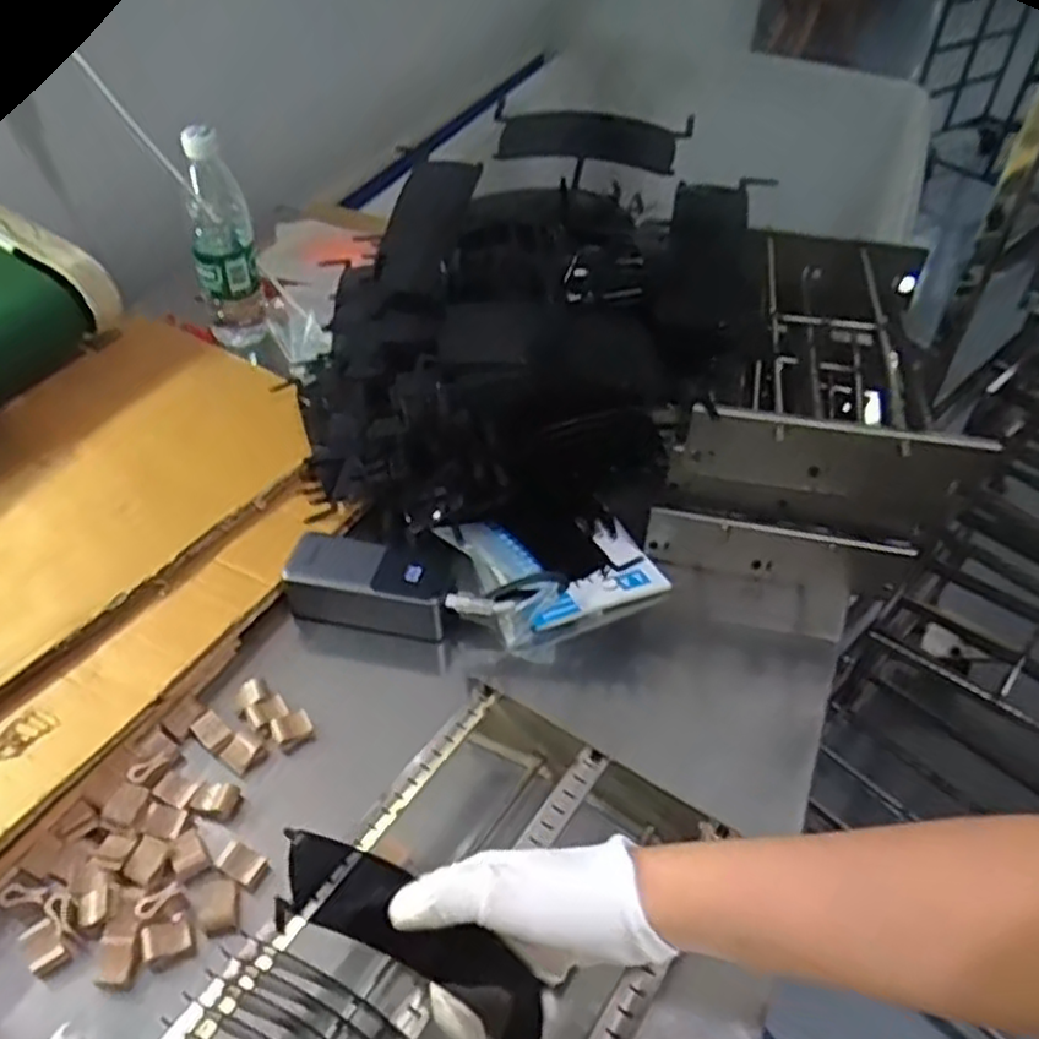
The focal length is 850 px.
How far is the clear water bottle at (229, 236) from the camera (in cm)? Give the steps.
Edges: (203, 124), (241, 348)
Physical span ≈ 24.0 cm
Apparent span = √((241 − 203)² + (348 − 124)²) = 227 px
Depth = focal length × physical span ÷ apparent span = 850 × 24.0 ÷ 227 = 89.9 cm
